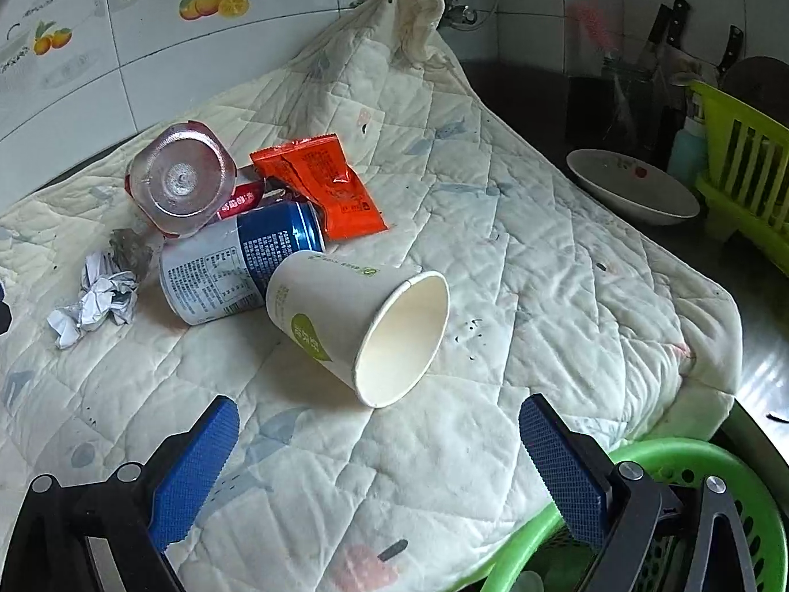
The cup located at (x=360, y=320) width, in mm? ~57 mm.
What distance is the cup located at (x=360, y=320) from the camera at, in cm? ~14.7 cm.
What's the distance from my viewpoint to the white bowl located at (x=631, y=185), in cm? ~36.3 cm.
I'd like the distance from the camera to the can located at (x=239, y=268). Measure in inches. ~8.3 in.
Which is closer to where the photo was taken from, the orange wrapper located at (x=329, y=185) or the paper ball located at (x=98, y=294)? The paper ball.
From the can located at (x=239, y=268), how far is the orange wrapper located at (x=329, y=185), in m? ~0.122 m.
